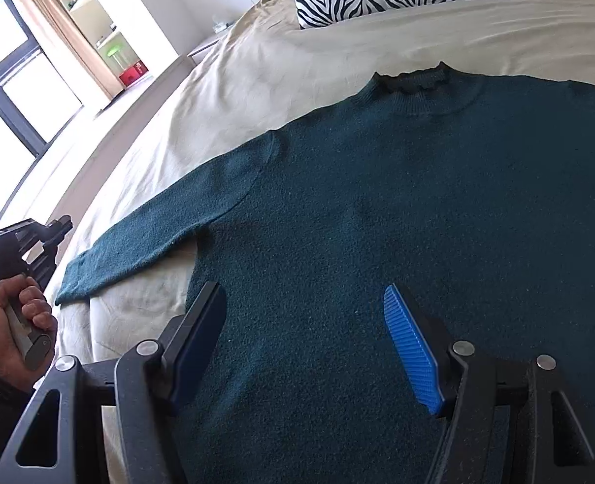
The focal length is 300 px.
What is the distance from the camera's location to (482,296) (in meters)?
0.176

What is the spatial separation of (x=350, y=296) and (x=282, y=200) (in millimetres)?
133

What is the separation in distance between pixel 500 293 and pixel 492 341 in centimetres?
3.4

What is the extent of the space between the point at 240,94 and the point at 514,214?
0.518 m

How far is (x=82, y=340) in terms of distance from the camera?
33.1 centimetres

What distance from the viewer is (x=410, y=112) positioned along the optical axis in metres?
0.305

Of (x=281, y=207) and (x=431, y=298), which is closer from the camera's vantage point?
(x=431, y=298)

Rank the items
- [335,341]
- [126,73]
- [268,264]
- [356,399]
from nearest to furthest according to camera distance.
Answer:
[356,399] → [335,341] → [268,264] → [126,73]

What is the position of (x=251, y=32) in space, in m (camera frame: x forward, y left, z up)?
(0.856, 0.162, 0.710)

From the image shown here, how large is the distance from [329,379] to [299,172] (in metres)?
0.217

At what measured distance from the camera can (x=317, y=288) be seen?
24.2 cm

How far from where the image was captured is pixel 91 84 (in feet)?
5.783

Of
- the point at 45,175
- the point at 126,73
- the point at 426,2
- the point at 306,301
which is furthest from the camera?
the point at 126,73

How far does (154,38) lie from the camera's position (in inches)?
61.35

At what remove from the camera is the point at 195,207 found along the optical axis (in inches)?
14.19

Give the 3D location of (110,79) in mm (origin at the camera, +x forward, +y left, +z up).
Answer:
(1864, 1536, 1263)

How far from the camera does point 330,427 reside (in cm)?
17.4

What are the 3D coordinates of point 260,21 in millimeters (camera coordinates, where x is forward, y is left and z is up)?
(952, 150, 845)

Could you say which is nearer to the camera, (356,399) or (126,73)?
(356,399)

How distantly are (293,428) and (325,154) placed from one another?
0.271 meters

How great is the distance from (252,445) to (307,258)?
0.525 feet

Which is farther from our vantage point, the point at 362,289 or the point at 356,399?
the point at 362,289

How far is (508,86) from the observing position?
0.258 metres
